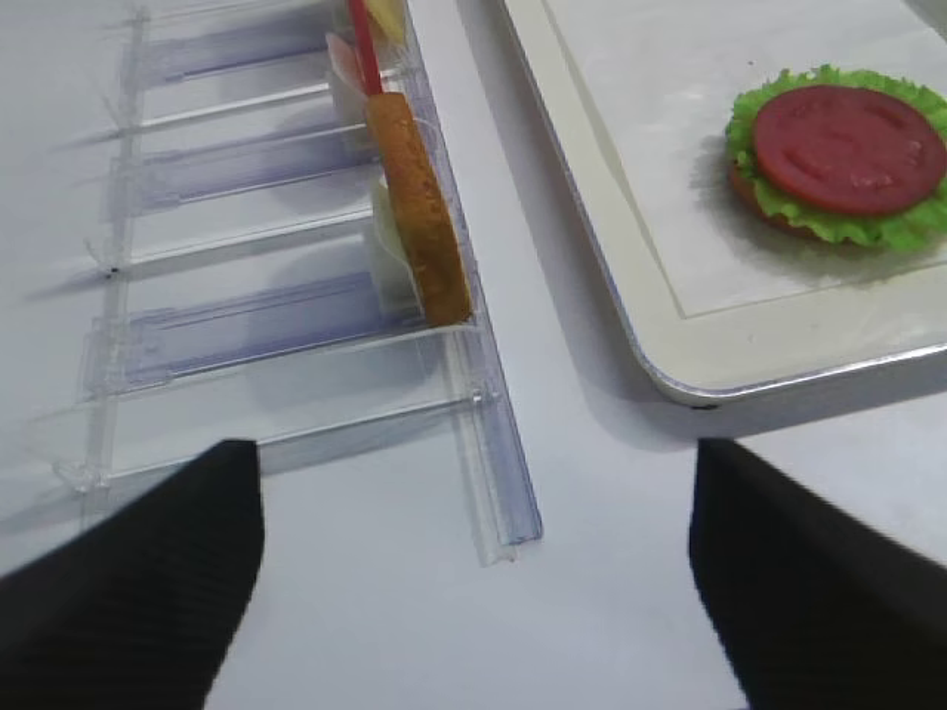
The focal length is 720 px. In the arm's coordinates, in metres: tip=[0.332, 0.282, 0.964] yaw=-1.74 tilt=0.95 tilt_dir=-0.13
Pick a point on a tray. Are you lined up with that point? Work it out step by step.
Tray: at (712, 358)
Spot straight below the gripper: (502, 649)
Offset right in the picture ~ 0.094 m
Offset up in the picture ~ 0.113 m
Picture right, in the arm's axes = (cos(yaw), sin(yaw)) = (cos(-1.74), sin(-1.74)) = (-0.168, -0.986)
Picture up, in the arm's axes = (-sin(yaw), cos(yaw)) = (0.986, -0.168)
Move = offset right * picture right + offset up * picture up = 0.094 * (-0.168, -0.986) + 0.113 * (0.986, -0.168) = (0.096, -0.112) m
New position = tip + move = (0.332, 0.282) + (0.096, -0.112) = (0.428, 0.170) m
Length of the move = sqrt(0.096**2 + (-0.112)**2) = 0.148 m
Lined up (within 0.02 m)? 0.148 >= 0.02, so no
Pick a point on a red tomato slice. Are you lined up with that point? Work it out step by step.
Red tomato slice: at (853, 151)
Spot straight below the gripper: (502, 649)
Offset right in the picture ~ 0.167 m
Offset up in the picture ~ 0.202 m
Picture right, in the arm's axes = (cos(yaw), sin(yaw)) = (cos(-1.74), sin(-1.74)) = (-0.168, -0.986)
Picture up, in the arm's axes = (-sin(yaw), cos(yaw)) = (0.986, -0.168)
Move = offset right * picture right + offset up * picture up = 0.167 * (-0.168, -0.986) + 0.202 * (0.986, -0.168) = (0.171, -0.199) m
New position = tip + move = (0.332, 0.282) + (0.171, -0.199) = (0.503, 0.083) m
Length of the move = sqrt(0.171**2 + (-0.199)**2) = 0.262 m
Lined up (within 0.02 m)? 0.262 >= 0.02, so no
